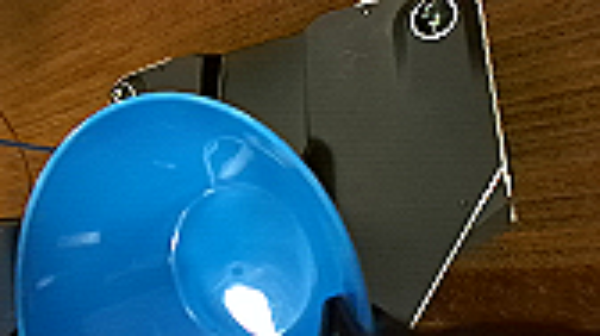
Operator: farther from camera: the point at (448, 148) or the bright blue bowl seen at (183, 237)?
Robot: The point at (448, 148)
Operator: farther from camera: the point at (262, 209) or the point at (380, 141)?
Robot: The point at (380, 141)
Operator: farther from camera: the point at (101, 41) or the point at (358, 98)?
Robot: The point at (101, 41)
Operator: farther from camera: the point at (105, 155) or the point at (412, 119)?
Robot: The point at (412, 119)
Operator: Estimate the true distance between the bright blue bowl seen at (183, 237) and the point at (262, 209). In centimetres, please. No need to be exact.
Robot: Around 5 cm
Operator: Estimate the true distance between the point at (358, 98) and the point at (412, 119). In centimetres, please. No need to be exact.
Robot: Around 8 cm
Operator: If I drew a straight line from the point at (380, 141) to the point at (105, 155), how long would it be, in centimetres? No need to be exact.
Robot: Around 33 cm
